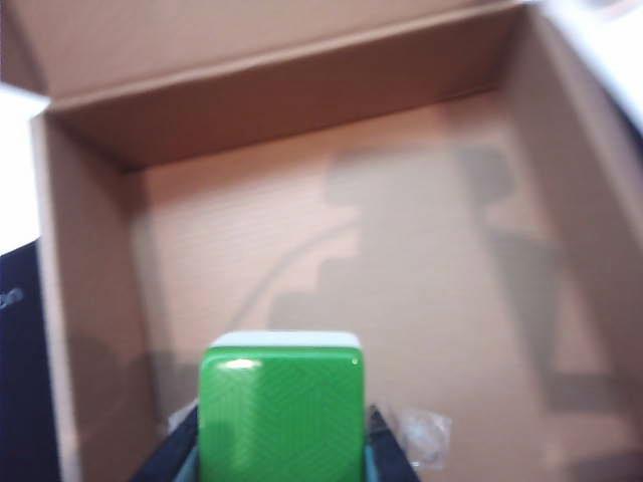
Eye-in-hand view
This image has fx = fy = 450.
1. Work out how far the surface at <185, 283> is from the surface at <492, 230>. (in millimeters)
That's roughly 140 millimeters.
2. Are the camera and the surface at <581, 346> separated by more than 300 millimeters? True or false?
false
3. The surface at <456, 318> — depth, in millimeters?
It's about 197 millimeters away.
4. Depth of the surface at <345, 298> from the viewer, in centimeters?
It's 20.1 centimeters away.
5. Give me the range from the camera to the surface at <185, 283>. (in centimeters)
Depth: 20.5 centimeters.
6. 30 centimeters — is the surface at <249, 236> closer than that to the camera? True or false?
true
